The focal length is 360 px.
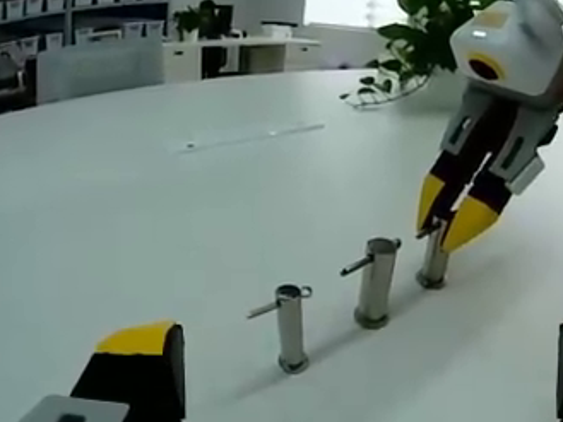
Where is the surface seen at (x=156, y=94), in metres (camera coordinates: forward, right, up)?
(0.909, -0.351, 0.299)

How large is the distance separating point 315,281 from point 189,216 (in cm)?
16.1

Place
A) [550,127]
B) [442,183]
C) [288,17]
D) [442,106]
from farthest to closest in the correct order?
1. [288,17]
2. [442,106]
3. [442,183]
4. [550,127]

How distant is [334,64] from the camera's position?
364.3 cm

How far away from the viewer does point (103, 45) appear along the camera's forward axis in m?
0.951

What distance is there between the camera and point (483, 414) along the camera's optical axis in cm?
16.8

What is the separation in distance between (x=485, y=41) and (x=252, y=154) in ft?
1.279

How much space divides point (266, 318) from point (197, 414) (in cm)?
9.2

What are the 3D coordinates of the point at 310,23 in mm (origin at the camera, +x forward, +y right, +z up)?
(3940, 270, 2249)

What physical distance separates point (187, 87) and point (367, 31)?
2.794m

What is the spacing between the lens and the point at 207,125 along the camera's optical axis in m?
0.660

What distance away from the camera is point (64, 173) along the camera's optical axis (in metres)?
0.467

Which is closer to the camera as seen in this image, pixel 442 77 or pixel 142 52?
pixel 442 77

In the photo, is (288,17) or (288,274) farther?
(288,17)

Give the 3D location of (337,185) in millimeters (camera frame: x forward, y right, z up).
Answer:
(444, 70, 32)

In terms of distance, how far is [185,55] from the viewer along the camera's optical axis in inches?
109.34

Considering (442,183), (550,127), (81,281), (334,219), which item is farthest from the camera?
(334,219)

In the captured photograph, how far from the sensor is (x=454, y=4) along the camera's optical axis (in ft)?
2.398

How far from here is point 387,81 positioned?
767 millimetres

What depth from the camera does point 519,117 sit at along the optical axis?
0.210 metres

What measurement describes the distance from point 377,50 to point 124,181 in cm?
322.7

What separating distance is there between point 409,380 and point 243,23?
5.938 m

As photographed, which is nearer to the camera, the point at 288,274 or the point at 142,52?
the point at 288,274
